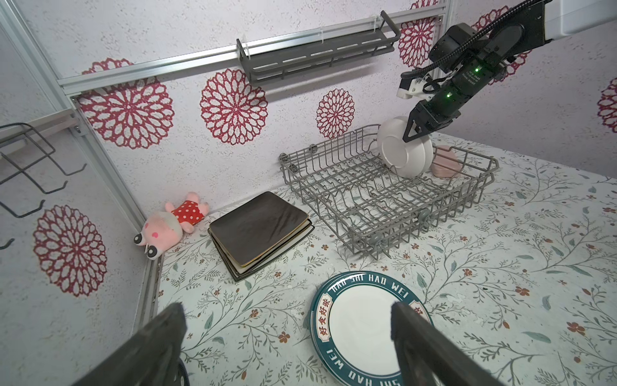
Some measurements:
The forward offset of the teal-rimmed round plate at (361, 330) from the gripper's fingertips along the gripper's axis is 0.160 metres.
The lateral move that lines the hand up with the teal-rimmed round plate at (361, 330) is 0.121 metres to the right.
